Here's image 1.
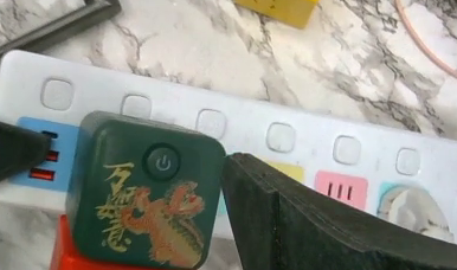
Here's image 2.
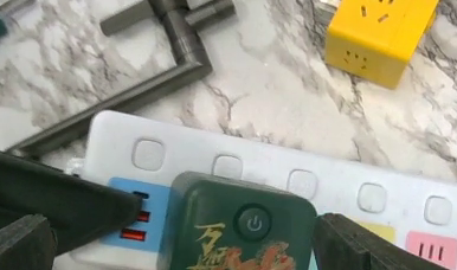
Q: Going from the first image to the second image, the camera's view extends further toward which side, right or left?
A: left
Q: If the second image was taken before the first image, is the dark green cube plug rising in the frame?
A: yes
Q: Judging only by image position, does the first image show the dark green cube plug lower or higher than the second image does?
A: higher
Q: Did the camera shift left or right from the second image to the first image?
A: right
